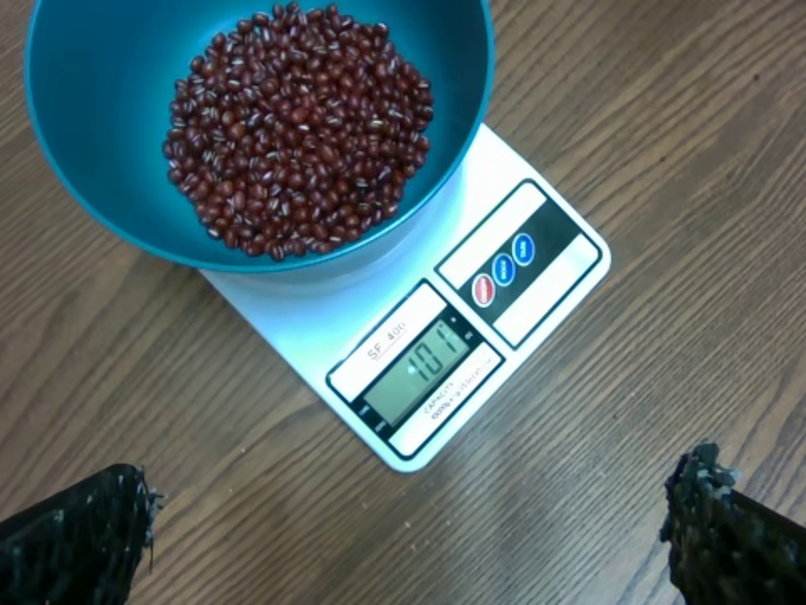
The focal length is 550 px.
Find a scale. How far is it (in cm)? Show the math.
Position in the image: (410, 321)
Endpoints: (304, 378), (523, 159)
Apparent size = √((523 - 304)² + (378 - 159)²) = 310 px
Physical size ≈ 15.2 cm
Distance from the camera = focal length × physical size / apparent size = 550 × 15.2 / 310 = 27.0 cm
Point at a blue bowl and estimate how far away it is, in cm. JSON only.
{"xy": [113, 49], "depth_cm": 22.8}
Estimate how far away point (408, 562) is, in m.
0.26
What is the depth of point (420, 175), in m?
0.24
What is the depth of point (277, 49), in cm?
25.5
